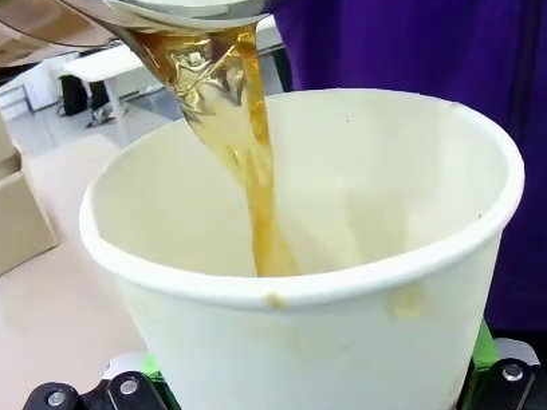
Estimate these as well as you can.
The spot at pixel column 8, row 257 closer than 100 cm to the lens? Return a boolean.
True
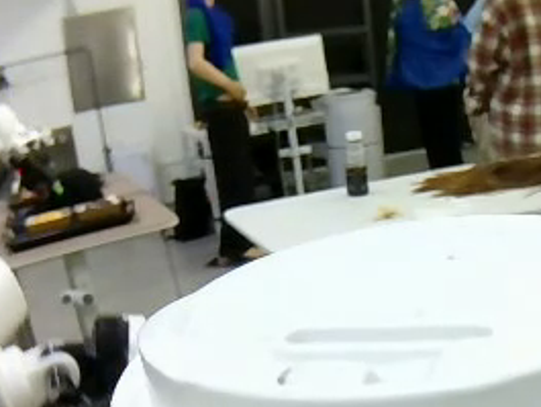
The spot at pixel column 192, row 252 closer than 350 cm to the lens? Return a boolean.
False
